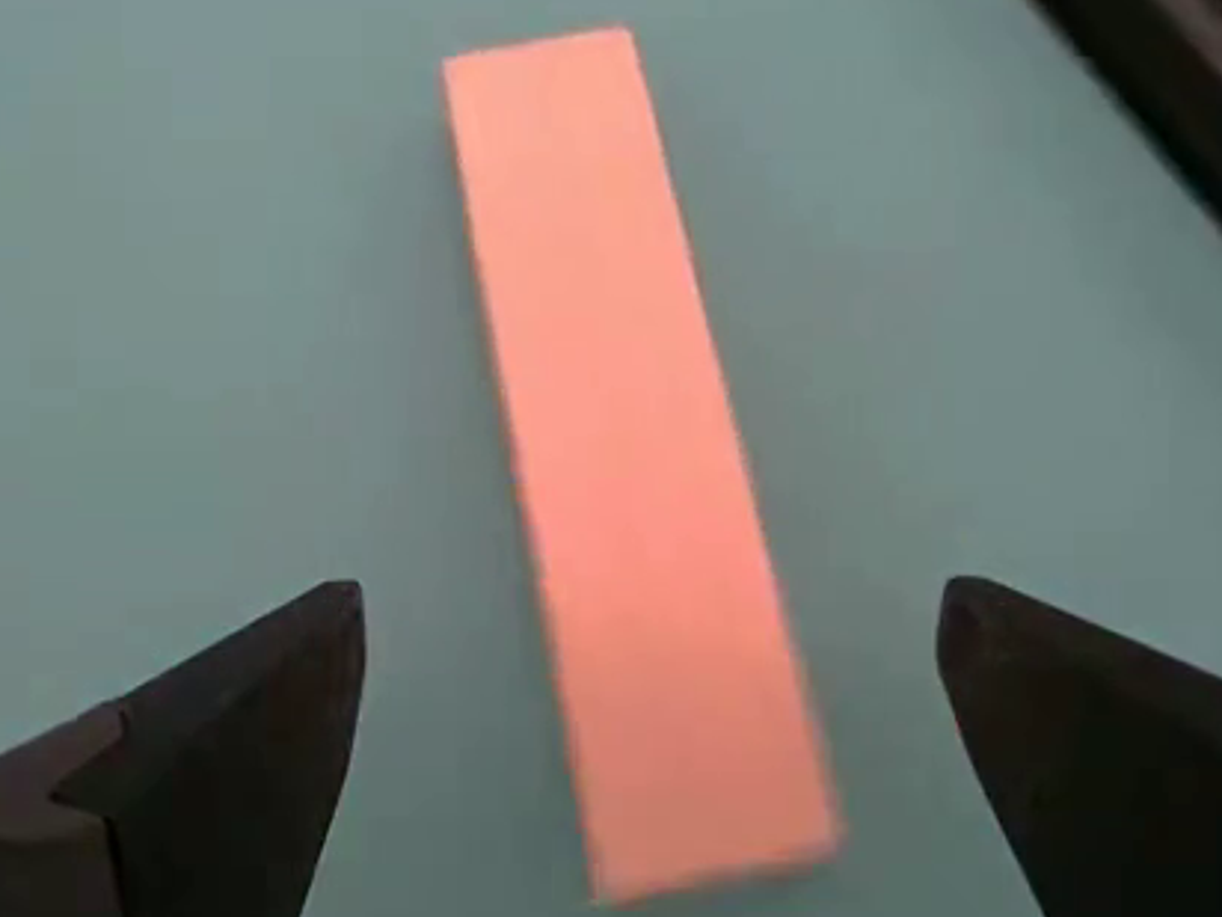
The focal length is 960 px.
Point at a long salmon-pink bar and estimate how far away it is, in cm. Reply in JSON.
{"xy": [642, 449], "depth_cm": 13.0}
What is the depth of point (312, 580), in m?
0.141
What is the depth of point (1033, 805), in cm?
8.8
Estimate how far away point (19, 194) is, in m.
0.162
